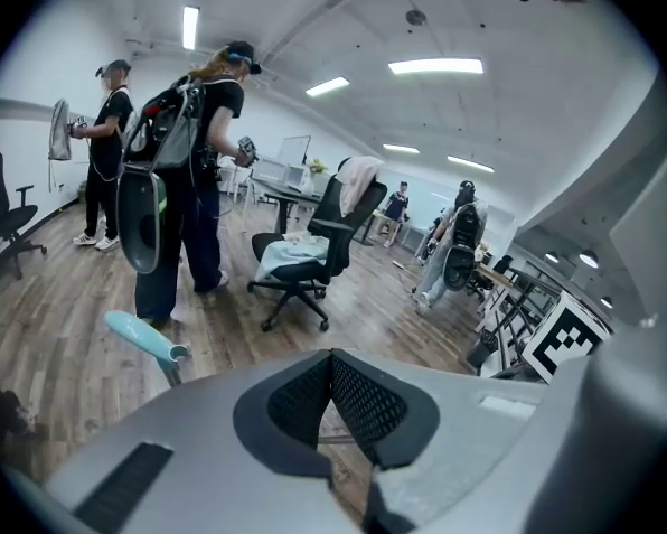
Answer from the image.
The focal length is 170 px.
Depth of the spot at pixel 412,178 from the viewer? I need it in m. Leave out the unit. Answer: 5.08
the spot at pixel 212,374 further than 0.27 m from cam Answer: Yes
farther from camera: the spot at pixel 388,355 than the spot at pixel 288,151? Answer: No
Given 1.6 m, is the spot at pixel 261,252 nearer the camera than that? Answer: Yes
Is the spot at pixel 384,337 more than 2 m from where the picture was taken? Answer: No
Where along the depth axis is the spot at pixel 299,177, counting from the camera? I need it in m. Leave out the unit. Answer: 1.56
